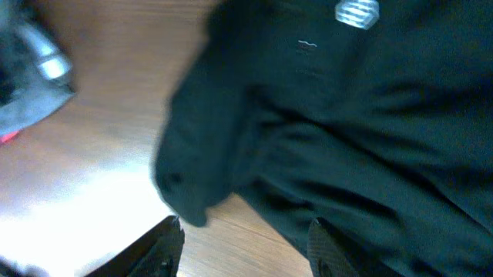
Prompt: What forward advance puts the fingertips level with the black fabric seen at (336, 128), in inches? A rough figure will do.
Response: 6

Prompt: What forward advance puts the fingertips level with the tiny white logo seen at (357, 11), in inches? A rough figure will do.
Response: 8

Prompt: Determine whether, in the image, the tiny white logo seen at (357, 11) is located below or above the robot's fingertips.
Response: above

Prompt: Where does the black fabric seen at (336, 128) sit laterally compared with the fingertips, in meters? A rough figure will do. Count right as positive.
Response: +0.09

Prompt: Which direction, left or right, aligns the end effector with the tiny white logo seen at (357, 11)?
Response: right

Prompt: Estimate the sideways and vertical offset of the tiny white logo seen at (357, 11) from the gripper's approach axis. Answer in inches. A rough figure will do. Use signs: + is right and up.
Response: +4, +3

